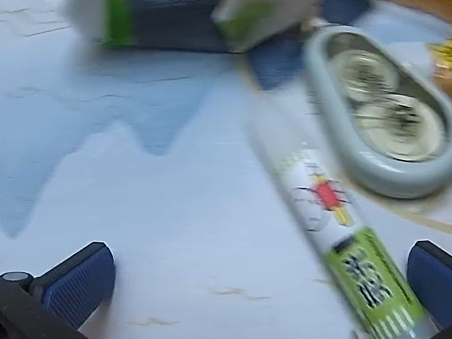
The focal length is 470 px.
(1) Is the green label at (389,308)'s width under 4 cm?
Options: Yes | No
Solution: Yes
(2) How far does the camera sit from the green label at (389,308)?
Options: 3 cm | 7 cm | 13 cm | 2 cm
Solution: 13 cm
